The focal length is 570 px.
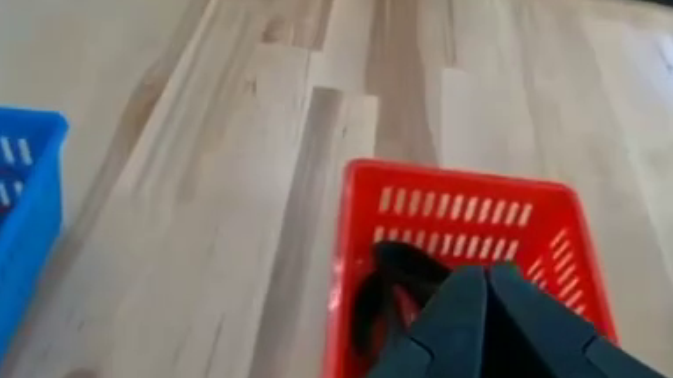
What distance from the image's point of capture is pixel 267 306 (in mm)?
277

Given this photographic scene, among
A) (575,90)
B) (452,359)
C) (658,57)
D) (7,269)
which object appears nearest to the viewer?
(452,359)

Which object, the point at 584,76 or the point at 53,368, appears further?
the point at 584,76

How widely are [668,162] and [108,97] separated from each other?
36.8cm

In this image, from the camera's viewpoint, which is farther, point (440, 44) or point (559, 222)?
point (440, 44)

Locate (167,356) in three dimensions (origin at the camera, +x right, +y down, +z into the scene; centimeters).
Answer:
(-7.0, 7.1, 25.8)

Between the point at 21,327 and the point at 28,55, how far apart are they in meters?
0.19

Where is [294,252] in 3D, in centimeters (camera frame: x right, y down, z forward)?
(-2.0, 3.2, 29.8)

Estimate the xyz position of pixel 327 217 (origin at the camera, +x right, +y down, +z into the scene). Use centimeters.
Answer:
(-0.3, 1.5, 31.5)

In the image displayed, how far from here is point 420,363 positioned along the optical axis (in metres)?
0.07

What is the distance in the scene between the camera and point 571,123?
38.9 cm

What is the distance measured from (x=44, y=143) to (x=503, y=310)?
0.25 meters

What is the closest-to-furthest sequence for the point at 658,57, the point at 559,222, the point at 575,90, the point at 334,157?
the point at 559,222 → the point at 334,157 → the point at 575,90 → the point at 658,57

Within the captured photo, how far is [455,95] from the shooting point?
1.304ft

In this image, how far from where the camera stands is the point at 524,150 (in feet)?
1.20

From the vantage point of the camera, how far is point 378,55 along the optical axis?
42.1 cm

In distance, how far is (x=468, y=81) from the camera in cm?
41.0

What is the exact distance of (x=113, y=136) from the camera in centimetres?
34.2

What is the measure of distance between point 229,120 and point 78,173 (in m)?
0.09

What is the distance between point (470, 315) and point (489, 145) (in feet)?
0.99

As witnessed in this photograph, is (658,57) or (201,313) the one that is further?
(658,57)

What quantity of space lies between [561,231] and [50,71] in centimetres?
31.2

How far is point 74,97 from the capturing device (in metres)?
0.36
